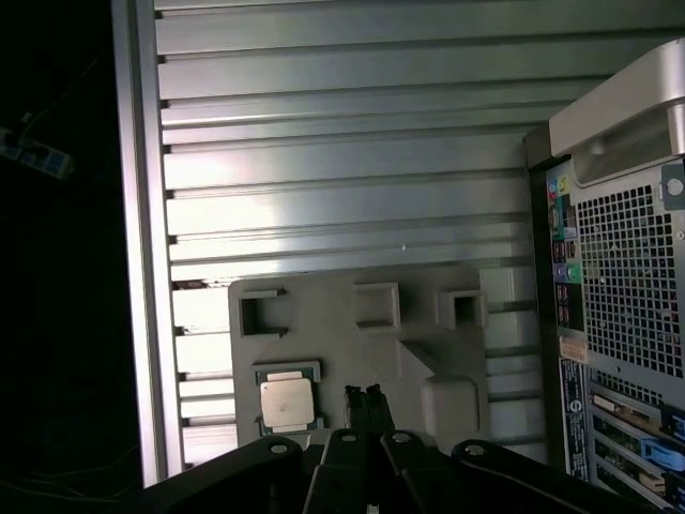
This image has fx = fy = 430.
The distance between the lens and the cpu located at <287, 405> is 34.7 centimeters.
In this image, the depth of the point at <166, 88> is roughly 37.0 centimeters.
The photo places the point at <489, 329> at a depth of 37.2 centimeters.
The depth of the point at <379, 209> is 37.1 centimeters.
